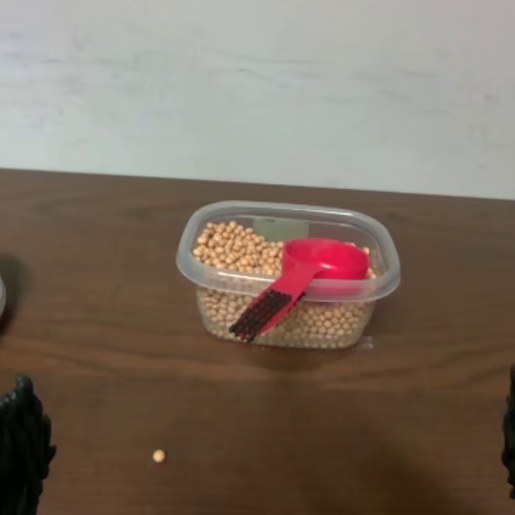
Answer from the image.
> How far in front of the tool tip does the red scoop located at (x=336, y=259) sit along the gripper's axis, ignoring sideways offset?
0.24 m
> distance left right from fingers to the red scoop located at (x=336, y=259)?
0.05 m to the right
